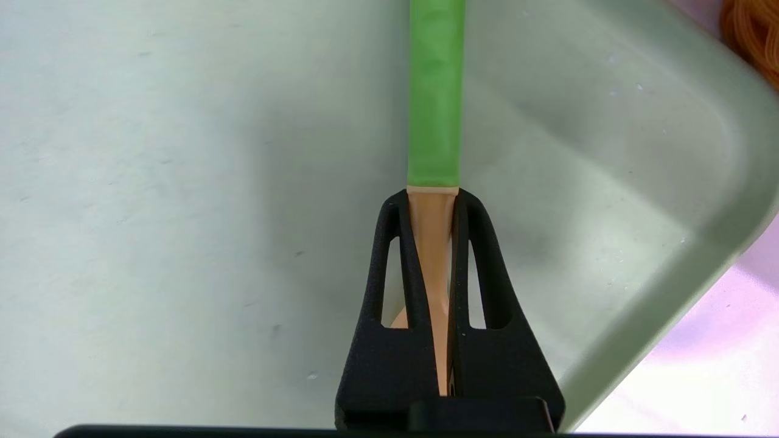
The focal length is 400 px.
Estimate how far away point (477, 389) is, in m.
0.067
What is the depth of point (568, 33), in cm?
11.9
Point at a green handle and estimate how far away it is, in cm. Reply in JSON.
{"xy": [439, 83], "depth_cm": 10.1}
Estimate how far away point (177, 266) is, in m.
0.141
